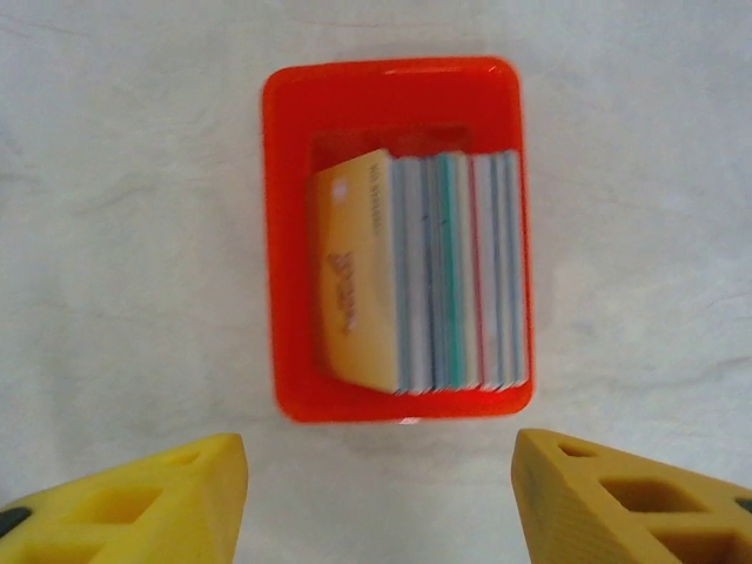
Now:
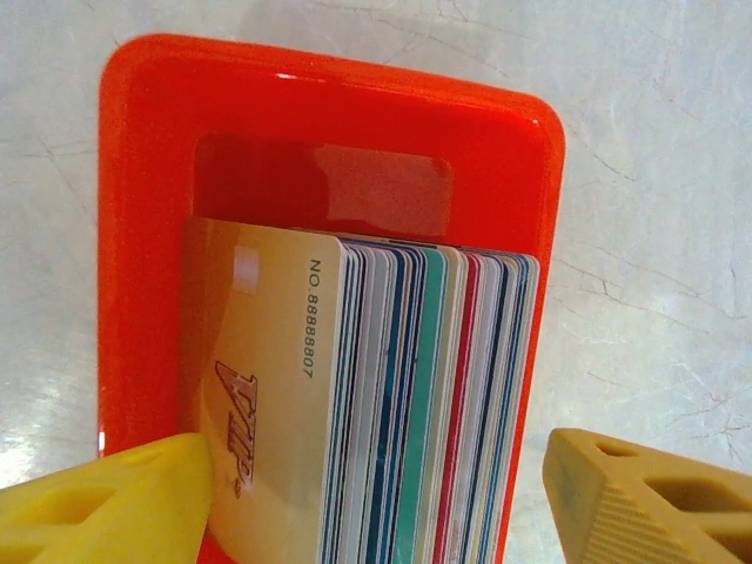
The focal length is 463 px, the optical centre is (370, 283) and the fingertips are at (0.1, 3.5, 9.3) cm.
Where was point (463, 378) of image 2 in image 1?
[477, 229]
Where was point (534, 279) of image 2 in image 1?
[514, 164]
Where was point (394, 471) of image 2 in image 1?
[439, 295]
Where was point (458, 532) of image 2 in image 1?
[494, 341]
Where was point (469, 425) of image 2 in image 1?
[486, 260]
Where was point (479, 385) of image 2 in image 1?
[489, 233]
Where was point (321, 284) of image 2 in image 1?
[377, 178]
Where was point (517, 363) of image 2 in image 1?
[514, 217]
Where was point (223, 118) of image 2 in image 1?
[323, 119]
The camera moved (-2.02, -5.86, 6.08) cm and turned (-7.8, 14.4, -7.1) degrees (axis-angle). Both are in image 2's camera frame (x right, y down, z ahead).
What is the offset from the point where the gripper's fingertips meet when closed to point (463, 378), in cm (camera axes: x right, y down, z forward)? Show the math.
Match in image 1: (477, 229)
Lens distortion: small
Without the rotation = (477, 229) rotated by (7.8, -14.4, 7.1) degrees = (370, 172)
Shift in y = 172 - 378 = -206 px
Pixels from centre = 172 - 283 = -111 px
Depth = (focal length * move down - pixels from centre * move ahead) / shift = (463 * (-5.86) - (-111) * 6.08) / (-206) = (-2713.18 - (-674.88)) / (-206) = -2038.3 / (-206) = 9.9 cm
Right of the camera = (x - centre x) * depth / focal length = (463 - 370) * 9.9 / 463 = 2.0 cm
Down from the camera = (y - centre y) * depth / focal length = (378 - 283) * 9.9 / 463 = 2.0 cm
From the fingertips = (right, down, depth) - fingertips = (2.0, 2.0, 9.9) - (0.1, 3.5, 9.3) = (1.9, -1.5, 0.6) cm
Between the fingers? maybe
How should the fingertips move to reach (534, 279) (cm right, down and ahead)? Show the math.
Match in image 1: (514, 164)
Lens distortion: small
Without the rotation = (514, 164) rotated by (7.8, -14.4, 7.1) degrees = (414, 113)
Shift in y = 113 - 279 = -166 px
Pixels from centre = 113 - 283 = -170 px
Depth = (focal length * move down - pixels from centre * move ahead) / shift = (463 * (-5.86) - (-170) * 6.08) / (-166) = (-2713.18 - (-1033.6)) / (-166) = -1679.58 / (-166) = 10.1 cm
Right of the camera = (x - centre x) * depth / focal length = (534 - 370) * 10.1 / 463 = 3.6 cm
Down from the camera = (y - centre y) * depth / focal length = (279 - 283) * 10.1 / 463 = -0.1 cm
From the fingertips = (right, down, depth) - fingertips = (3.6, -0.1, 10.1) - (0.1, 3.5, 9.3) = (3.5, -3.6, 0.8) cm
Between the fingers? no
